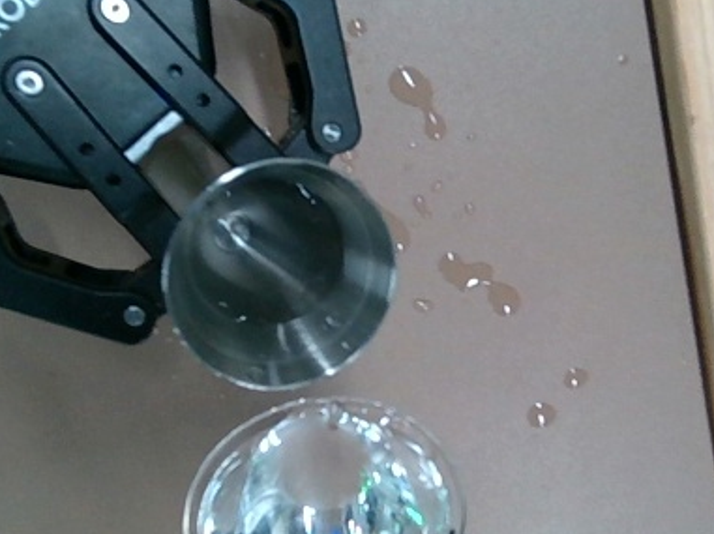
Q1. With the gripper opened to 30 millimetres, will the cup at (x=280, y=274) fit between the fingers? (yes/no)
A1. no

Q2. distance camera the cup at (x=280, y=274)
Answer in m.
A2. 0.152 metres

